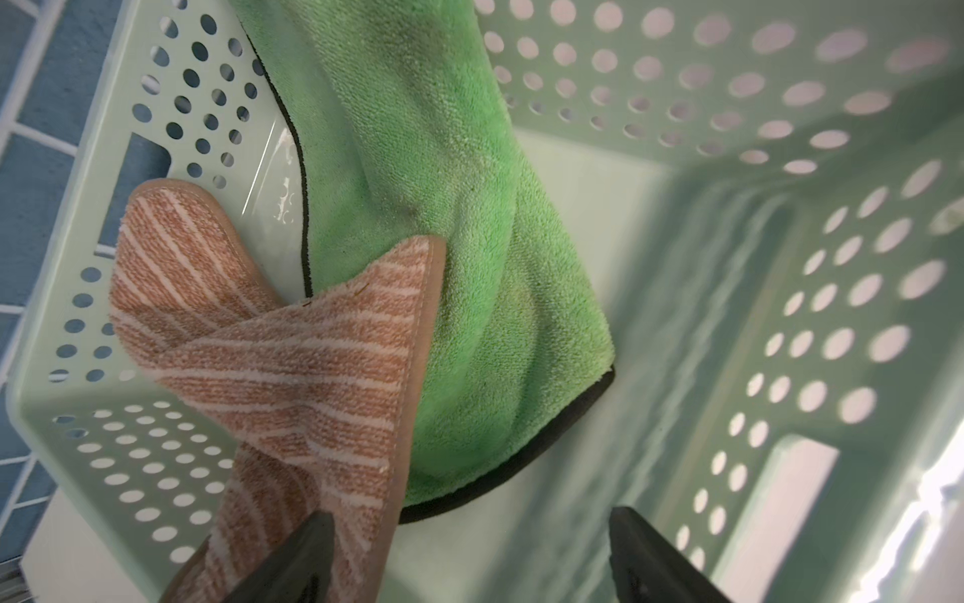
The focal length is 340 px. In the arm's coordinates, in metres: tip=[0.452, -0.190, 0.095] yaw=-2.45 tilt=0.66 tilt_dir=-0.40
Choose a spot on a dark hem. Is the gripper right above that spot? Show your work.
Dark hem: at (551, 433)
Where the gripper would land: (519, 448)
Error right in the picture: about 0.014 m
Error up in the picture: about 0.007 m
Picture right, in the arm's axes = (cos(yaw), sin(yaw)) = (cos(-2.45), sin(-2.45)) = (-0.770, -0.638)
Picture up, in the arm's axes = (-sin(yaw), cos(yaw)) = (0.638, -0.770)
Move = error right * picture right + error up * picture up = 0.014 * (-0.770, -0.638) + 0.007 * (0.638, -0.770) = (-0.006, -0.014) m
Goal = tip + move = (0.452, -0.190) + (-0.006, -0.014) = (0.446, -0.204) m
Length of the move = sqrt((-0.006)^2 + (-0.014)^2) = 0.015 m
Lined up (within 0.02 m)? 0.015 < 0.02, so yes
